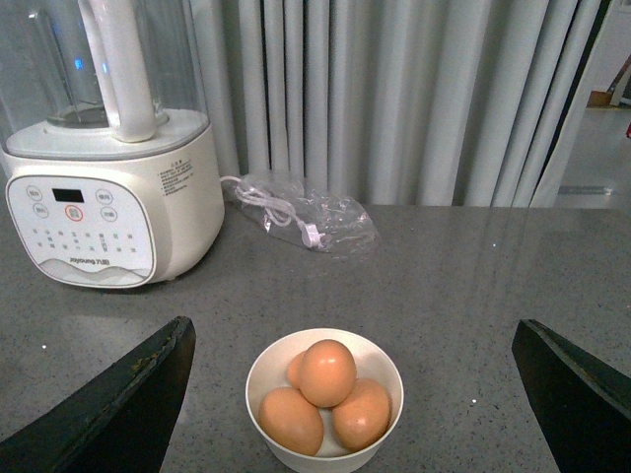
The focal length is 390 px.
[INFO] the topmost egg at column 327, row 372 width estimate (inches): 1.6
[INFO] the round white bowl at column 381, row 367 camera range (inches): 12.6
